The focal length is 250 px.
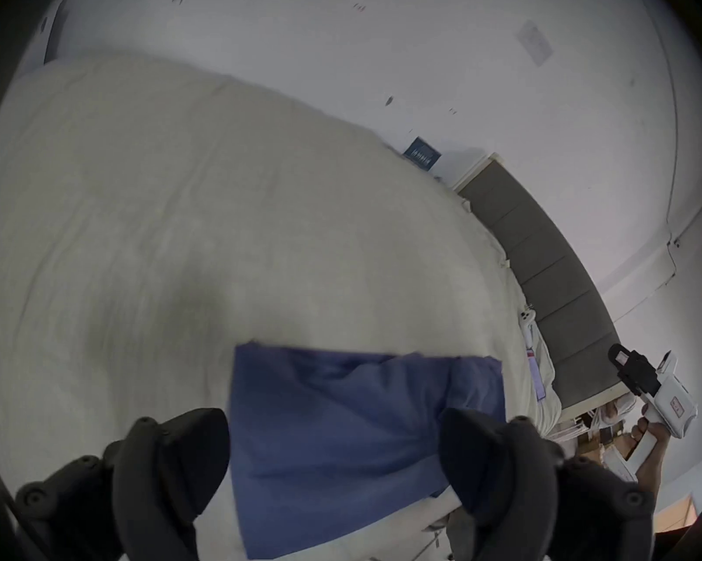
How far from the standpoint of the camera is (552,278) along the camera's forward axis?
71.4 cm

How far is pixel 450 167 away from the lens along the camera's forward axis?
1.188m

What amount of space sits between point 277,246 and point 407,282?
0.220 meters

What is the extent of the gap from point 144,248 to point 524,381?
786 millimetres

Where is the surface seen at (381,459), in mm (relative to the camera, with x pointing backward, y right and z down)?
(-201, 32, 176)

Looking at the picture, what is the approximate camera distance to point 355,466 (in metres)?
0.184

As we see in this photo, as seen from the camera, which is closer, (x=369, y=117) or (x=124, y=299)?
(x=124, y=299)

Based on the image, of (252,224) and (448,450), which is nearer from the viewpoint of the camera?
(448,450)

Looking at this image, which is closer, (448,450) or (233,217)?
(448,450)

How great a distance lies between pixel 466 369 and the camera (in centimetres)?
32.0

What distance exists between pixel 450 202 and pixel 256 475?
3.383ft

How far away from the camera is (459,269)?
1.884 feet

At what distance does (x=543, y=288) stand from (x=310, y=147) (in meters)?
0.886

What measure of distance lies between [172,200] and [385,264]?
312 mm

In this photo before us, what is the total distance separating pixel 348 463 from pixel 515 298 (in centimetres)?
81.2

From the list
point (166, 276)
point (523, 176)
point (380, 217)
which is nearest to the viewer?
point (166, 276)

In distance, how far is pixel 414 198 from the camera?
0.667m

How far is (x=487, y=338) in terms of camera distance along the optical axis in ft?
1.614

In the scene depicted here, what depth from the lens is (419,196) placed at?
0.707 meters

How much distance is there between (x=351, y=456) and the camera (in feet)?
0.619

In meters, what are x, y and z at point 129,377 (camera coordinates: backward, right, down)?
(-0.120, -0.159, 0.068)

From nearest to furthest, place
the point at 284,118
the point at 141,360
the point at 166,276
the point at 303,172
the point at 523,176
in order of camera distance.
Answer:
the point at 141,360 → the point at 166,276 → the point at 303,172 → the point at 284,118 → the point at 523,176

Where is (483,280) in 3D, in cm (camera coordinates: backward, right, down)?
(-64.6, 38.0, -0.4)
